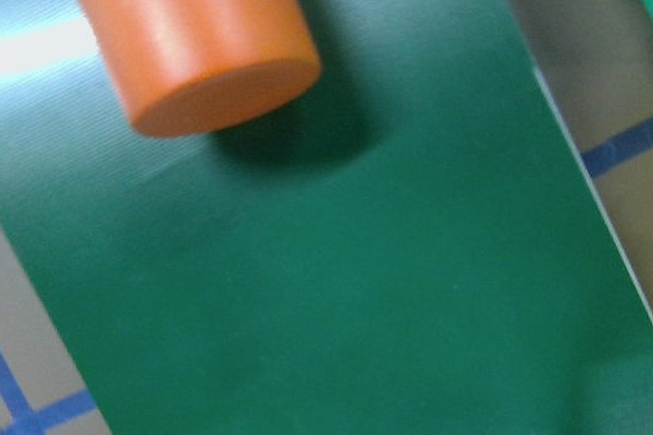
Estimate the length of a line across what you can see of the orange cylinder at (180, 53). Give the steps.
Real span ≈ 4.3 cm
Endpoints: (102, 53), (316, 53)
Span in the image = 316 - 102 = 214 px
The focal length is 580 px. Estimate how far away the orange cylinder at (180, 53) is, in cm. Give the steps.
Depth = focal length × real span / span in the image = 580 × 4.3 / 214 = 11.7 cm
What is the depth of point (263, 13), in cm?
11.5
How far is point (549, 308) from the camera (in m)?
0.148
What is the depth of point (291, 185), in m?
0.152
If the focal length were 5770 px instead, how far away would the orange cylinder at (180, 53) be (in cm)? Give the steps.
Depth = focal length × real span / span in the image = 5770 × 4.3 / 214 = 115.9 cm
